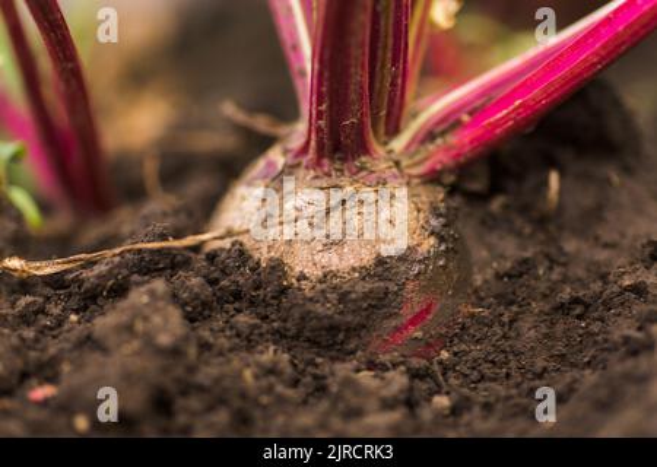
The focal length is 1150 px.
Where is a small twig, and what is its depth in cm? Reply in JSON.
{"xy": [254, 120], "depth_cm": 37.8}
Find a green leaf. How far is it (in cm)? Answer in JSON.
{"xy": [25, 206], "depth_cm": 35.5}
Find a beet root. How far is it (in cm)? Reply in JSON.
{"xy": [355, 244], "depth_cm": 31.3}
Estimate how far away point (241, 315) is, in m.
0.301
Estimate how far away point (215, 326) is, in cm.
29.7
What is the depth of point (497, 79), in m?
0.337
